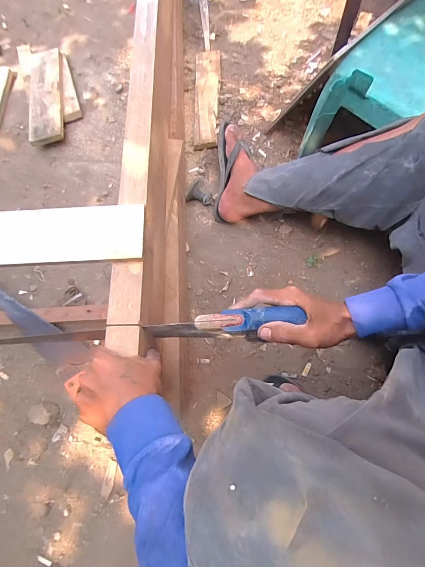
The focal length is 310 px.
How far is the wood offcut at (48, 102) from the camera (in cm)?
91.4
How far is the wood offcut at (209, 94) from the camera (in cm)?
90.3
